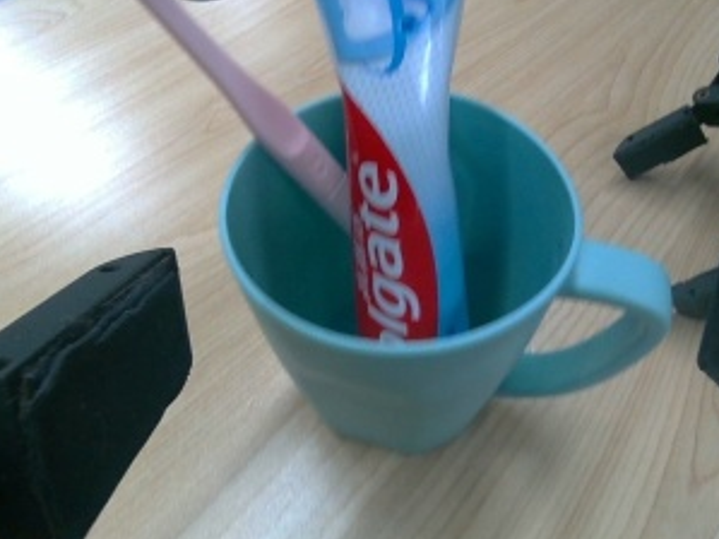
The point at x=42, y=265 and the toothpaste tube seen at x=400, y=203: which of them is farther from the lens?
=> The point at x=42, y=265
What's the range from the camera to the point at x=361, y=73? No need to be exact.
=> 11 centimeters
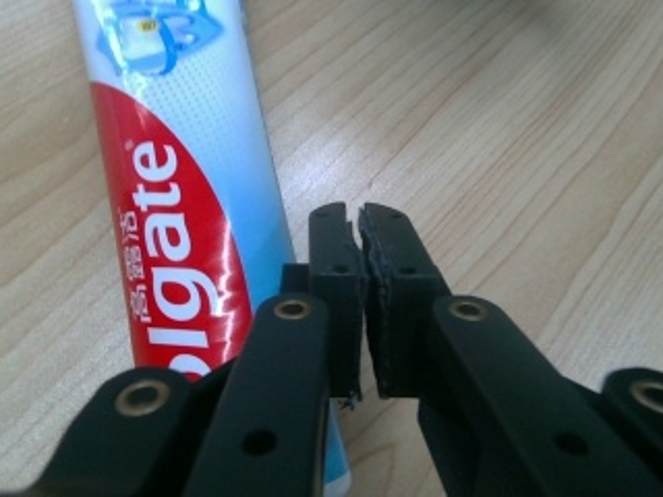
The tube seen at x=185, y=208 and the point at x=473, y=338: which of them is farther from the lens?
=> The tube seen at x=185, y=208
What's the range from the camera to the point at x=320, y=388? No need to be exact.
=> 6 centimeters
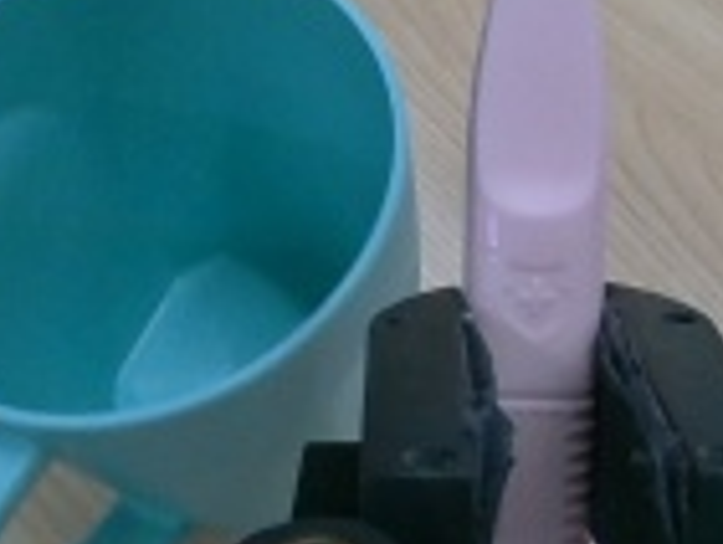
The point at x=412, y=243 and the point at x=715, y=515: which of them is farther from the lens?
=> The point at x=412, y=243
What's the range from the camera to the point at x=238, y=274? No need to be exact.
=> 27 centimeters
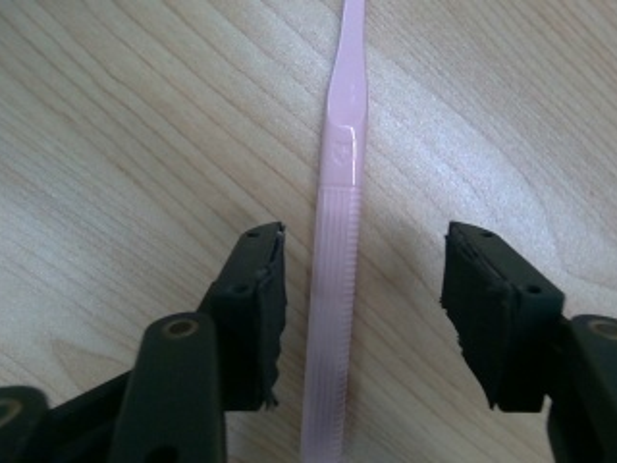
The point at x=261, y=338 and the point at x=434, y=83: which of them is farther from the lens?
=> The point at x=434, y=83
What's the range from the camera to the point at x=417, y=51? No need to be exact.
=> 12 centimeters
